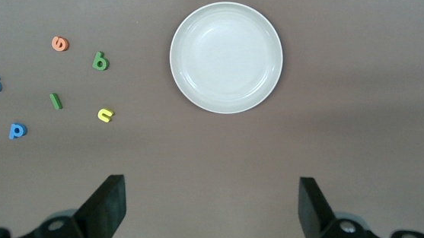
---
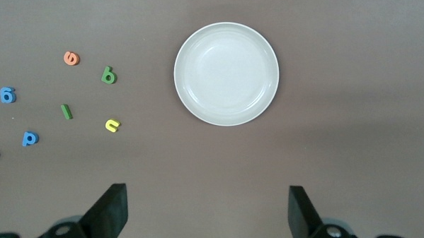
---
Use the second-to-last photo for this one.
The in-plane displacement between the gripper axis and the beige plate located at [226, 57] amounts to 0.1 centimeters to the right and 5.1 centimeters up.
